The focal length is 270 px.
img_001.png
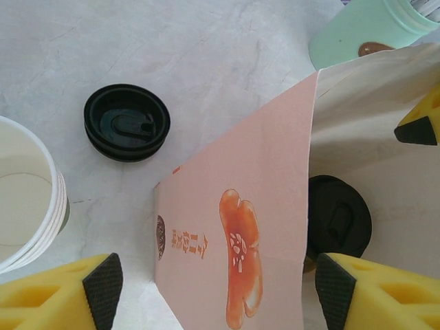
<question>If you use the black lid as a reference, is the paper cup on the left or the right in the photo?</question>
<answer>left</answer>
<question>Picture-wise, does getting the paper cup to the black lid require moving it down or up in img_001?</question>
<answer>up</answer>
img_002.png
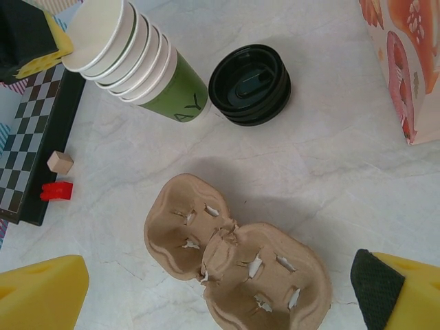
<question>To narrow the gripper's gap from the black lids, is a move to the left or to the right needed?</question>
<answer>right</answer>
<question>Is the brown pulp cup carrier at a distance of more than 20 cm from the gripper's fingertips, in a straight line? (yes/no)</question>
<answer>yes</answer>
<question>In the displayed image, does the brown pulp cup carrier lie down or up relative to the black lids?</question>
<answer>down</answer>
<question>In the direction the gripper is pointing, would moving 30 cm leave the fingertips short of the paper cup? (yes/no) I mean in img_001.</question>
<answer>no</answer>
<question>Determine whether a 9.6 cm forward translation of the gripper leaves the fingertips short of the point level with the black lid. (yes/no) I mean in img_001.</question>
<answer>yes</answer>
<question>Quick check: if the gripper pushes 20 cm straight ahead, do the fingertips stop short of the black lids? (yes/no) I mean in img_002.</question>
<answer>yes</answer>
